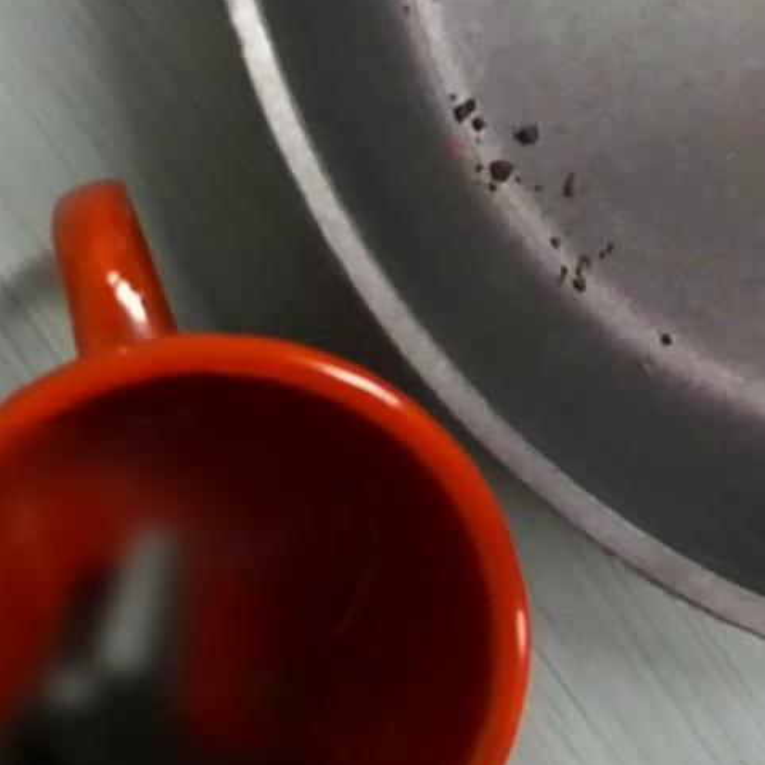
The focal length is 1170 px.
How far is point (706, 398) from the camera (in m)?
0.237
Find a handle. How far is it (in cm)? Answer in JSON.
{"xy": [120, 310], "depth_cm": 16.2}
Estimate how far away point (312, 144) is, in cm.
16.5
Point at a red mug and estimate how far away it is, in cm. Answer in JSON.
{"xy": [211, 435], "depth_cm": 20.0}
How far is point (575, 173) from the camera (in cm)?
22.9
